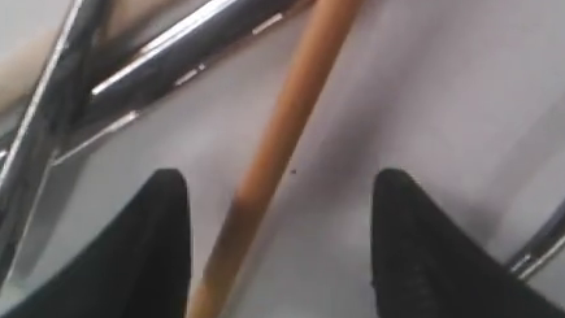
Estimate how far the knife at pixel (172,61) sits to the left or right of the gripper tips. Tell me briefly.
Maybe 0.020 meters left.
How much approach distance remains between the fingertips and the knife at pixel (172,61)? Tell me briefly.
0.024 meters from the fingertips.
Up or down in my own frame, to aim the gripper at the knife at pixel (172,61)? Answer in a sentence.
The gripper should go up.
